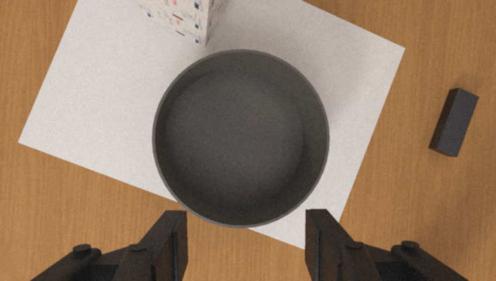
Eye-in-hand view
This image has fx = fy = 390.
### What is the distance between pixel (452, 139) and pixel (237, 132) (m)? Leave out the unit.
0.263

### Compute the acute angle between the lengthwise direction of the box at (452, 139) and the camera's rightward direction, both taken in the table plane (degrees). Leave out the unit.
69

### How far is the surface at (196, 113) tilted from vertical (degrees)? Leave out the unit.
90

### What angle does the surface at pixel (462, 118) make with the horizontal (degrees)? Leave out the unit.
0

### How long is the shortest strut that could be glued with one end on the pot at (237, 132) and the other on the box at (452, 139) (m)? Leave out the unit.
0.160

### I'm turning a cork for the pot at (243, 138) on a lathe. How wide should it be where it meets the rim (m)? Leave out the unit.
0.169

